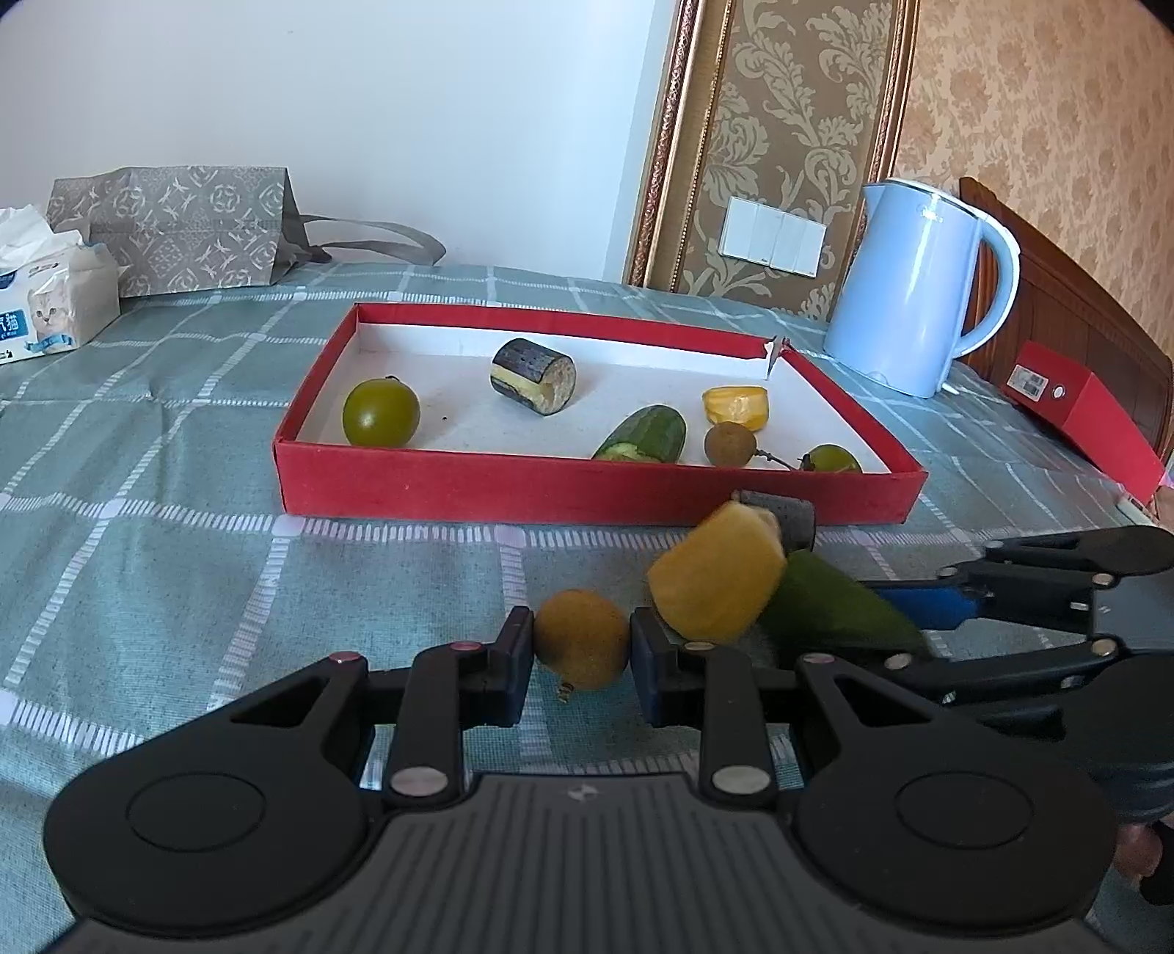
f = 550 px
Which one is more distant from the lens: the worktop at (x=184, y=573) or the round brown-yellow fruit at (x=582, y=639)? The worktop is more distant.
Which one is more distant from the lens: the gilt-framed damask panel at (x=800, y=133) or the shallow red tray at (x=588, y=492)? The gilt-framed damask panel is more distant.
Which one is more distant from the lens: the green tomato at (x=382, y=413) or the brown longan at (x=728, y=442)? The brown longan is more distant.
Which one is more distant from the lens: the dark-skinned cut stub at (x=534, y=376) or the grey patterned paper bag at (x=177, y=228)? The grey patterned paper bag is more distant.
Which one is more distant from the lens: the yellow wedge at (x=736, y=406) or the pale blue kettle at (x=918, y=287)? The pale blue kettle is more distant.
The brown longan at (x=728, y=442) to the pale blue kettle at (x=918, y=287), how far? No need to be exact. Approximately 40 cm.
